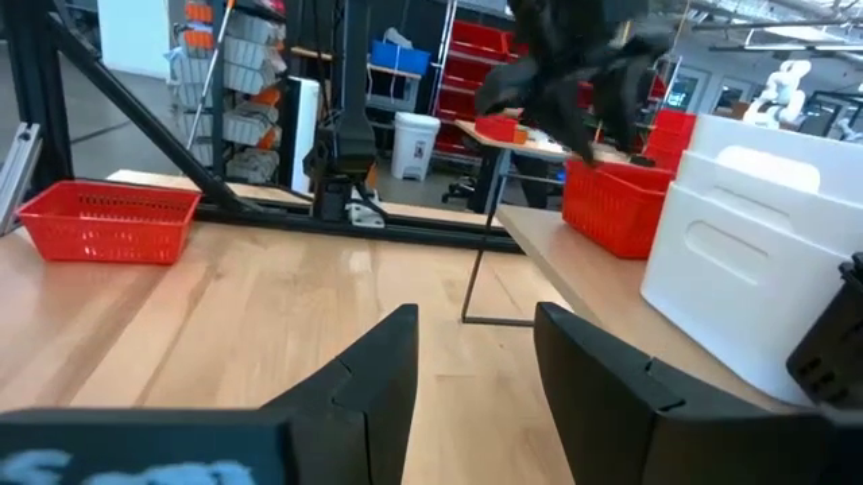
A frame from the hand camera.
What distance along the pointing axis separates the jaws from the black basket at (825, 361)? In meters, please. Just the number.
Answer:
0.06
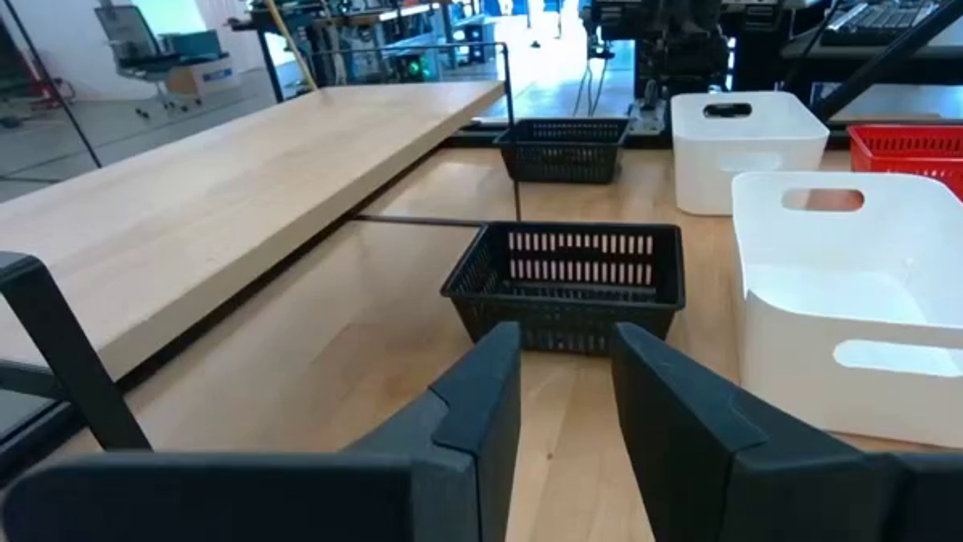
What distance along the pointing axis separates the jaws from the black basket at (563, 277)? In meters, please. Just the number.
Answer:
0.31
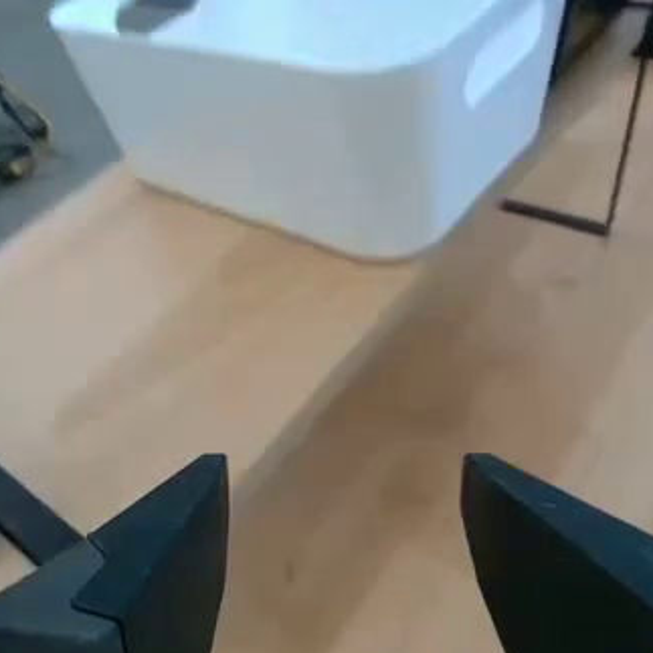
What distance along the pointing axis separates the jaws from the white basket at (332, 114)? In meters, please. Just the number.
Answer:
0.15
